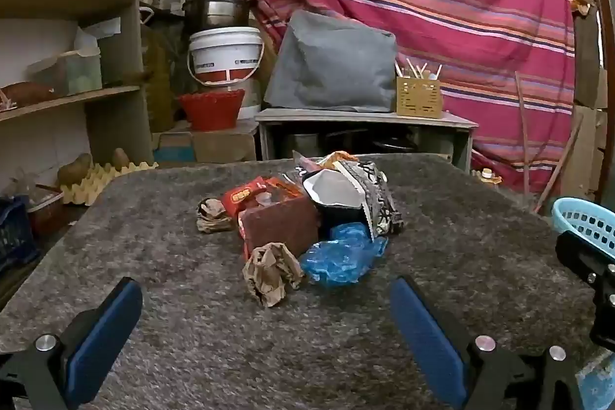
Question: What's the z-distance of the red wrapper at (x=246, y=194) from the camera (cm)?
Answer: 31.5cm or so.

Question: How far are the brown rectangular box at (x=278, y=220) and the grey shaggy-carpeted table at (x=214, y=373) from each other (cm)?
Answer: roughly 16.6cm

Question: Measure the width of the crumpled brown paper wad at (x=272, y=272) from the image. Measure in cm.
Answer: Somewhere near 5.0cm.

Question: Distance of the crumpled brown paper wad at (x=272, y=272) relative to the crumpled blue plastic bag at (x=340, y=252) (cm)?
Answer: My estimate is 6.2cm.

Question: Ranking the crumpled blue plastic bag at (x=340, y=252) and the brown rectangular box at (x=278, y=220) by distance from the camera, which comes out farther?
Answer: I think the brown rectangular box.

Question: Can you tell how far the crumpled brown paper wad at (x=272, y=272) is from the camera (cm)?
Answer: Somewhere near 26.0cm.

